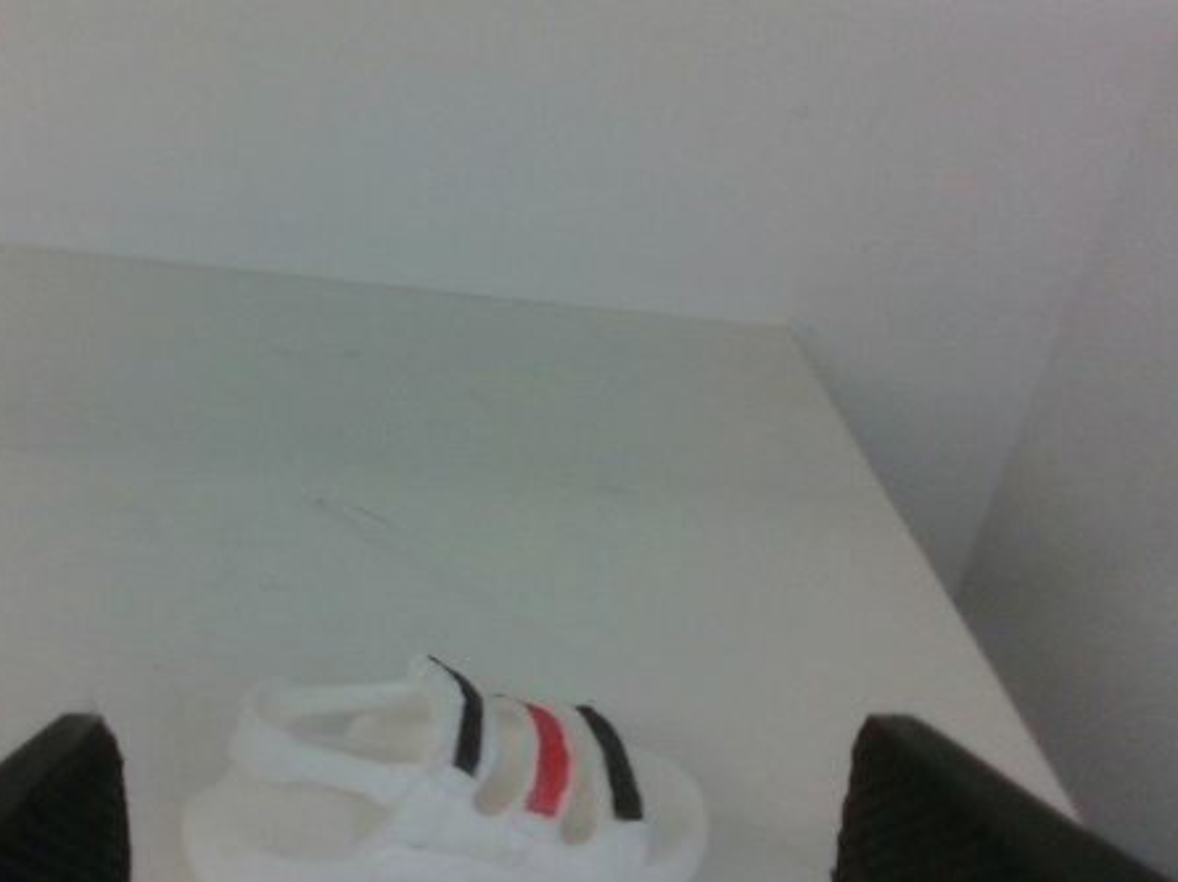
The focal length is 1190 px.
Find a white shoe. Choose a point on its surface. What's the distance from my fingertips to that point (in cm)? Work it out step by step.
Where the fingertips would meet: pixel (495, 791), depth ≈ 11.9 cm
White shoe: pixel (447, 812), depth ≈ 31.0 cm
Forward = object depth - fingertip depth = 31.0 - 11.9 = 19.1 cm
Right of the fingertips ≈ -0.2 cm
Down from the fingertips ≈ 5.6 cm
Distance = sqrt(forward^2 + right^2 + down^2) = sqrt(19.1^2 + (-0.2)^2 + 5.6^2) = 19.9 cm
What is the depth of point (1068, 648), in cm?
61.3
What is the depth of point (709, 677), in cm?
39.5
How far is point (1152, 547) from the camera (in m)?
0.560
